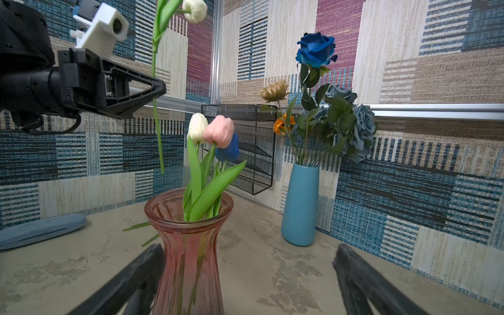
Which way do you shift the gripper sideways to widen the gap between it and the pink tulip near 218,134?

right

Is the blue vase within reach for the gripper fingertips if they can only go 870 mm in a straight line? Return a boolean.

true

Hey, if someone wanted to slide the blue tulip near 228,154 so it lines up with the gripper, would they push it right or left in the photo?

right

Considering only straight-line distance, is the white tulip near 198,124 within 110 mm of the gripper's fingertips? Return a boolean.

false

